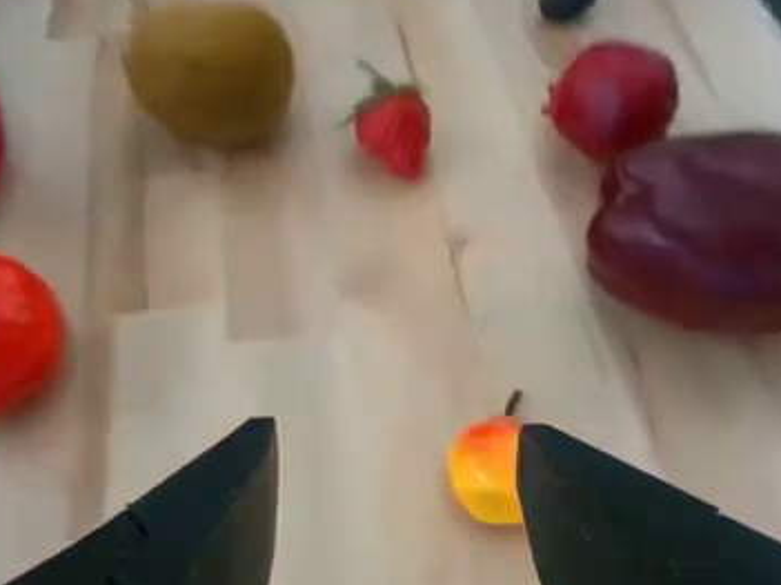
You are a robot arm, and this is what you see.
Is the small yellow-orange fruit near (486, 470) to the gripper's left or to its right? right
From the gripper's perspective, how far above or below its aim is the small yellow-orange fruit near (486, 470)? down: 2.2 in
